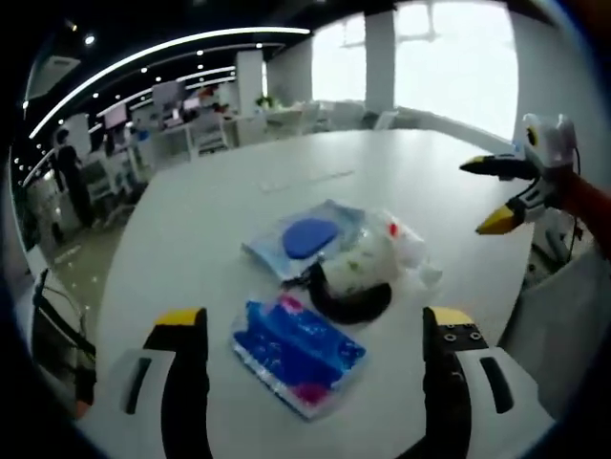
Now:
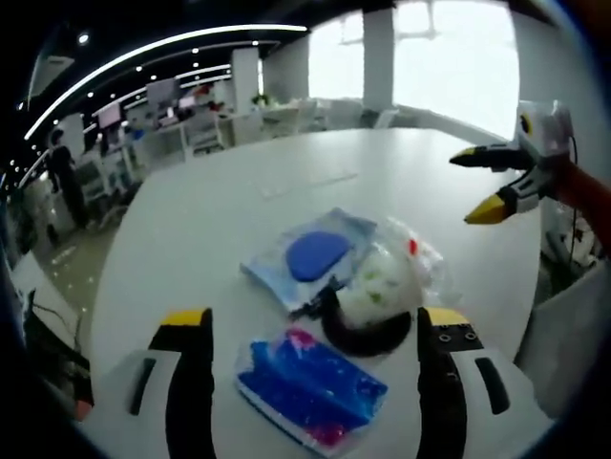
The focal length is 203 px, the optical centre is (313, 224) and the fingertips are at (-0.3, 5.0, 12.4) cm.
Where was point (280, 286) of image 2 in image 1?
[276, 263]
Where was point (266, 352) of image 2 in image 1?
[259, 313]
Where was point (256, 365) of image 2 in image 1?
[250, 326]
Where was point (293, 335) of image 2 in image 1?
[284, 301]
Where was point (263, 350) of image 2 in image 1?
[256, 311]
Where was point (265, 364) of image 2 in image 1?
[258, 324]
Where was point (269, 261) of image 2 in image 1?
[267, 241]
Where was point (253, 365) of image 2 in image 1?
[247, 326]
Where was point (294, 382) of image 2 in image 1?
[283, 340]
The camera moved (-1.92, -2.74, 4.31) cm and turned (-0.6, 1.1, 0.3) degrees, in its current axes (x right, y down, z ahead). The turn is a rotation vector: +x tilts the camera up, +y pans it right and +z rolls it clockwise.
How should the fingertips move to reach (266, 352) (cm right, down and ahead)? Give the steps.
Match in image 1: (259, 313)
Lens distortion: too large to triangulate
Depth by eye ≈ 16.1 cm
Right of the camera ≈ -4.4 cm
Down from the camera ≈ 12.1 cm
From the fingertips = (right, down, depth) - fingertips = (-4.4, 12.1, 16.1) - (-0.3, 5.0, 12.4) = (-4.1, 7.1, 3.7) cm
Between the fingers? no
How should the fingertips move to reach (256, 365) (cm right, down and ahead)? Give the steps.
Match in image 1: (250, 326)
Lens distortion: too large to triangulate
Depth by eye ≈ 15.6 cm
Right of the camera ≈ -5.6 cm
Down from the camera ≈ 13.6 cm
From the fingertips = (right, down, depth) - fingertips = (-5.6, 13.6, 15.6) - (-0.3, 5.0, 12.4) = (-5.3, 8.6, 3.2) cm
Between the fingers? no
